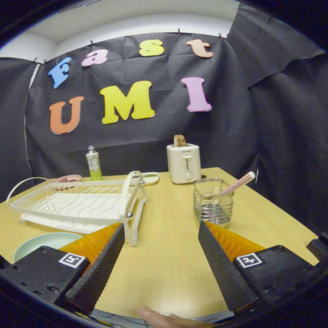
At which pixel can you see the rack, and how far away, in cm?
(73,207), 39.5 cm

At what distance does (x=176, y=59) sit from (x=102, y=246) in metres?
1.193

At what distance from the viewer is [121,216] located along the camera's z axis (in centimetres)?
21.5

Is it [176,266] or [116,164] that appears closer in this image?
[176,266]

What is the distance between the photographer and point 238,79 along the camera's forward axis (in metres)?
0.794

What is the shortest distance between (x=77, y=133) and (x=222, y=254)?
1046 millimetres

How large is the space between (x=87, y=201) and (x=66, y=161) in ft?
2.060

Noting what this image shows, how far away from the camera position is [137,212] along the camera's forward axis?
356 millimetres

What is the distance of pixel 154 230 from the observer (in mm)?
297

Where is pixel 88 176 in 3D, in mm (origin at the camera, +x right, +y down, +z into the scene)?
(-506, 94, 898)

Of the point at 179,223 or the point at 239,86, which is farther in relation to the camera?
the point at 239,86

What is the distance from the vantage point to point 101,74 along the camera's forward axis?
0.799 metres

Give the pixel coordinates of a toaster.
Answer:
[183, 163]

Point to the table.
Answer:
[165,269]

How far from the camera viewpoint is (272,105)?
605 mm

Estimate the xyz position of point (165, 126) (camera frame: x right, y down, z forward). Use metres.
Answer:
(0.010, -0.265, 0.876)

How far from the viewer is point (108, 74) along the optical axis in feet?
2.634

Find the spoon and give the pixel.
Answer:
[240,182]

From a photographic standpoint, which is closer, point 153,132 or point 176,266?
point 176,266

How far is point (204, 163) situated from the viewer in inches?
36.03

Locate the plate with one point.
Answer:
[44, 242]

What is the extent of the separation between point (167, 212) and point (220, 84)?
996mm

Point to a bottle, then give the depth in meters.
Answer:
(93, 164), 0.651 meters
